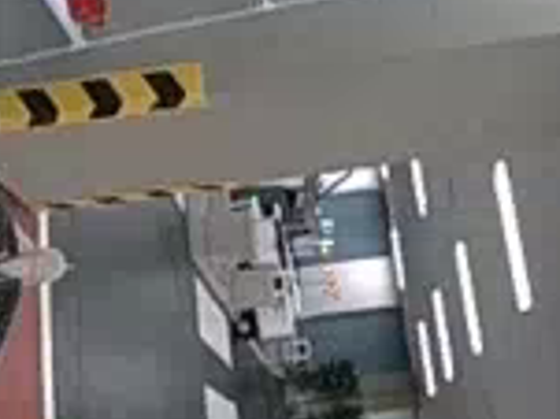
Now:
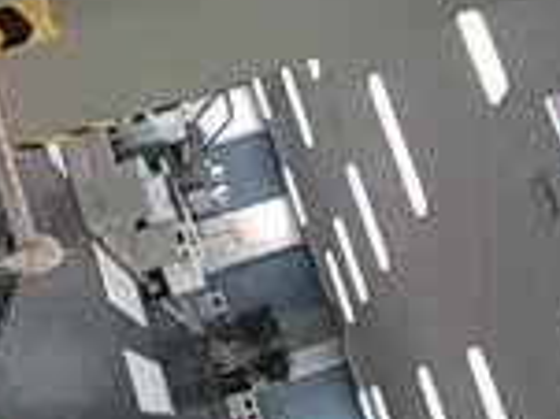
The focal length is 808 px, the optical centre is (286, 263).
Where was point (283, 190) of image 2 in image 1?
[387, 251]
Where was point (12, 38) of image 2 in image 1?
[165, 101]
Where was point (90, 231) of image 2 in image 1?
[195, 265]
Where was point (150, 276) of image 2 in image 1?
[242, 315]
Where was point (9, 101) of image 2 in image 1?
[149, 152]
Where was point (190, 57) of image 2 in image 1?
[327, 138]
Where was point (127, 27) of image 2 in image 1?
[274, 104]
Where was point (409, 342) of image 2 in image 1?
out of view
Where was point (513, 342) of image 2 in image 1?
out of view
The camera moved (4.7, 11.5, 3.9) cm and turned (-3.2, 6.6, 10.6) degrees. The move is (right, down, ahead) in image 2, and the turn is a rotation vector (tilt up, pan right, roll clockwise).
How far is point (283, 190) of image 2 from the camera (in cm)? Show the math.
In image 1: (387, 251)
Lens distortion: small
Without the rotation = (387, 251) rotated by (3.2, -6.6, -10.6) degrees = (286, 196)
Shift in y = 196 − 190 = 6 px, too small to triangulate
Depth ≈ 1305.7 cm
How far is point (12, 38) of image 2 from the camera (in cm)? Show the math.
In image 1: (165, 101)
Lens distortion: small
Without the rotation = (165, 101) rotated by (3.2, -6.6, -10.6) degrees = (33, 84)
Shift in y = 84 − 38 = 46 px
Pixels from centre = 84 − 263 = -179 px
Depth = (focal length × move down − pixels from centre × move ahead) / shift = (808 × 11.5 − (-179) × 3.9) / 46 = (9292 − (-698.1)) / 46 = 9990.1 / 46 = 217.2 cm
